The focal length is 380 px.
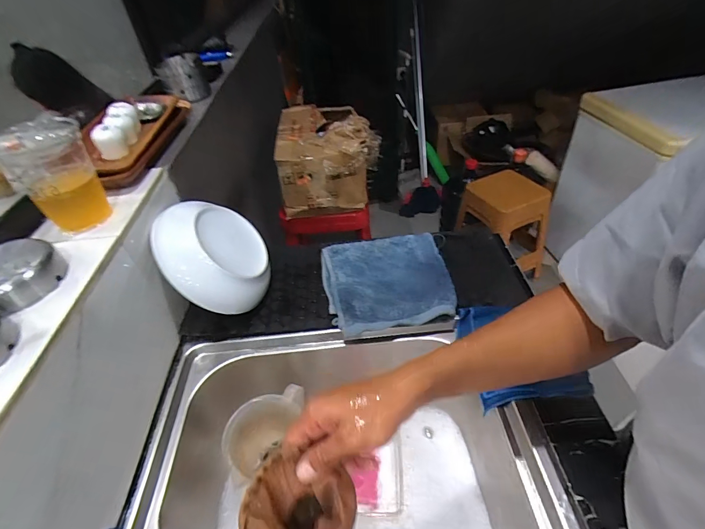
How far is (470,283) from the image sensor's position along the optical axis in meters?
0.655

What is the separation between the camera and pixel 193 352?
60.1cm

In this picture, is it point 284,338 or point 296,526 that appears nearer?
point 296,526

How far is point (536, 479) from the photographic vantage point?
1.417 feet

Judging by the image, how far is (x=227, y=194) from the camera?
1.676 meters

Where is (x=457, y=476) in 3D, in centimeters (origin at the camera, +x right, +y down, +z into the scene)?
(16.7, 33.9, 60.8)

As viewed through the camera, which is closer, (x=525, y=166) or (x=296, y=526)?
(x=296, y=526)

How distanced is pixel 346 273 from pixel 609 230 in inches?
15.87

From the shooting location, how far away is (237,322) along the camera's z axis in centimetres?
61.1

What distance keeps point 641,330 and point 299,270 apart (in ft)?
1.687

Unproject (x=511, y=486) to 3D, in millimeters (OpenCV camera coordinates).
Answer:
(204, 284, 486)

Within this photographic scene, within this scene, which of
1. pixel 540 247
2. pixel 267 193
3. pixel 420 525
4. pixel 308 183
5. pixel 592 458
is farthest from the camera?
pixel 540 247

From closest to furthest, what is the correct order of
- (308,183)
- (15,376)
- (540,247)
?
(15,376) < (308,183) < (540,247)

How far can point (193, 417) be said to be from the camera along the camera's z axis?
1.884ft

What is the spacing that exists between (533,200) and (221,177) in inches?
54.01

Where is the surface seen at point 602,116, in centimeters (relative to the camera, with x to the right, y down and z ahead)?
(117.0, -69.0, 177.6)

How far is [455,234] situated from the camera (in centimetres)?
75.1

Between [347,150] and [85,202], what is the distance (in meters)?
0.716

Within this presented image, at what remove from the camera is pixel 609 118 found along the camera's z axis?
5.804ft

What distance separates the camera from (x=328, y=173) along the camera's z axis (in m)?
1.068

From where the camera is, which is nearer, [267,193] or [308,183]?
[308,183]

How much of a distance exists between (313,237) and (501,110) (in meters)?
1.964

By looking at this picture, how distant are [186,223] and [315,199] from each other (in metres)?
0.624
